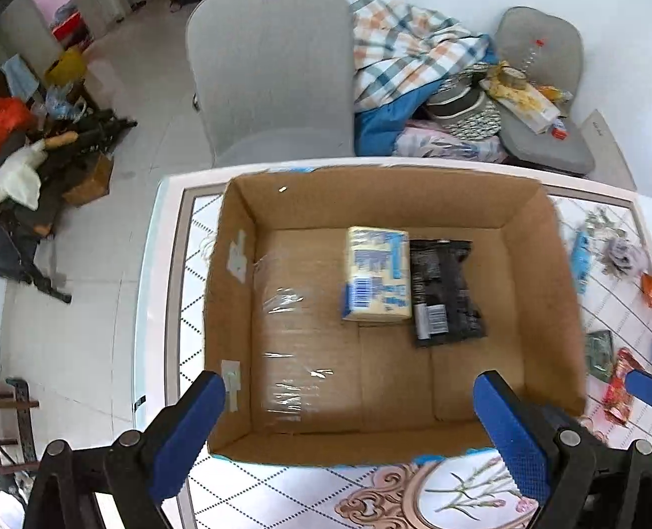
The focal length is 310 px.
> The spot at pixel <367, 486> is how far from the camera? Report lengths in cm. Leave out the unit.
27.4
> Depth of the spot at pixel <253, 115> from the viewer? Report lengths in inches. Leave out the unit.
28.0
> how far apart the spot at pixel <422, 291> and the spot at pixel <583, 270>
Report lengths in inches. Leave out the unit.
10.1
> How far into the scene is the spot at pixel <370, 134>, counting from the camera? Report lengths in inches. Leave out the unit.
32.9
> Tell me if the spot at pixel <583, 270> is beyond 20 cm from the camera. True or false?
True
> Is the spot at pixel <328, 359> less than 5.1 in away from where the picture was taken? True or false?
False
